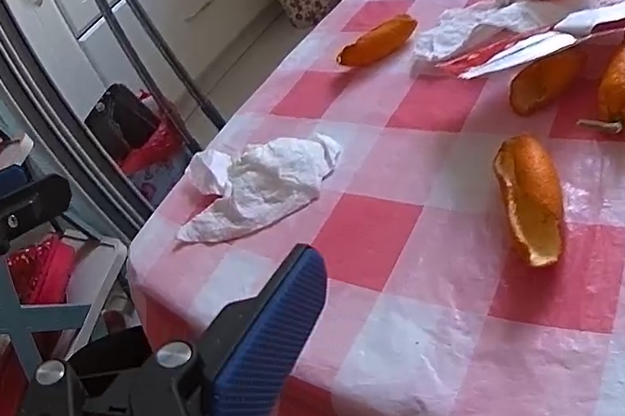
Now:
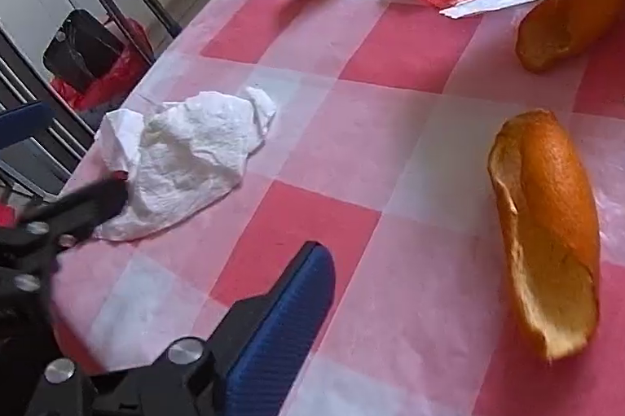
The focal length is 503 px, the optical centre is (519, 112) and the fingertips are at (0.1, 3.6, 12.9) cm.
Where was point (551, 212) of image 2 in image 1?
[532, 185]
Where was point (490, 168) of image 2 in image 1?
[495, 168]
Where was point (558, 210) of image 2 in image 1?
[536, 183]
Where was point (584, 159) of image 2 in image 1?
[555, 161]
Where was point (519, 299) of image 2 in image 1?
[516, 237]
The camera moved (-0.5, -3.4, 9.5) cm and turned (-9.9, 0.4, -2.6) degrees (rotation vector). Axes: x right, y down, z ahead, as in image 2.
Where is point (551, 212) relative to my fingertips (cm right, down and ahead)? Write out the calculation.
Same point in image 1: (532, 185)
Lens distortion: small
Corrected for the turn = (532, 185) rotated by (9.9, -0.4, 2.6) degrees = (527, 98)
Disparity in y = 98 − 212 = -114 px
Pixels from centre = 98 − 112 = -14 px
Depth = (focal length × move down − pixels from centre × move ahead) ÷ disparity = (503 × (-3.4) − (-14) × 9.5) ÷ (-114) = (-1710.2 − (-133)) ÷ (-114) = -1577.2 ÷ (-114) = 13.8 cm
Right of the camera = (x − centre x) × depth ÷ focal length = (551 − 519) × 13.8 ÷ 503 = 0.9 cm
Down from the camera = (y − centre y) × depth ÷ focal length = (212 − 112) × 13.8 ÷ 503 = 2.7 cm
Offset = (right, down, depth) − fingertips = (0.9, 2.7, 13.8) − (0.1, 3.6, 12.9) = (0.8, -0.9, 0.9) cm
Is that point where the fingertips would close? maybe
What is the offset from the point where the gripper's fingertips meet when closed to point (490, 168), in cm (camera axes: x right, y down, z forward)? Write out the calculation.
Same point in image 1: (495, 168)
Lens distortion: small
Corrected for the turn = (495, 168) rotated by (9.9, -0.4, 2.6) degrees = (491, 80)
Disparity in y = 80 − 168 = -88 px
Pixels from centre = 80 − 112 = -32 px
Depth = (focal length × move down − pixels from centre × move ahead) ÷ disparity = (503 × (-3.4) − (-32) × 9.5) ÷ (-88) = (-1710.2 − (-304)) ÷ (-88) = -1406.2 ÷ (-88) = 16.0 cm
Right of the camera = (x − centre x) × depth ÷ focal length = (490 − 519) × 16.0 ÷ 503 = -0.9 cm
Down from the camera = (y − centre y) × depth ÷ focal length = (168 − 112) × 16.0 ÷ 503 = 1.8 cm
Offset = (right, down, depth) − fingertips = (-0.9, 1.8, 16.0) − (0.1, 3.6, 12.9) = (-1.0, -1.8, 3.1) cm
Is that point where the fingertips would close? no
